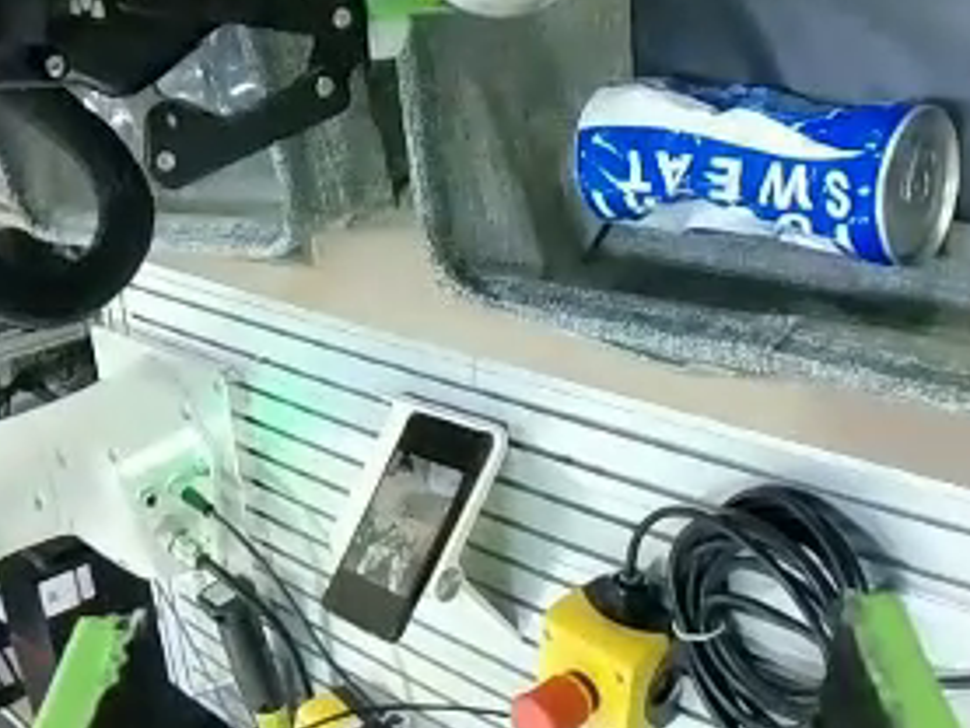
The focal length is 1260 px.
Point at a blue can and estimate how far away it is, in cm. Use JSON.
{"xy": [674, 155], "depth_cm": 41.7}
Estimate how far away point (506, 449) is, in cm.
79.8
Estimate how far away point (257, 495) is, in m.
1.046
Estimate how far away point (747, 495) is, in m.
0.655
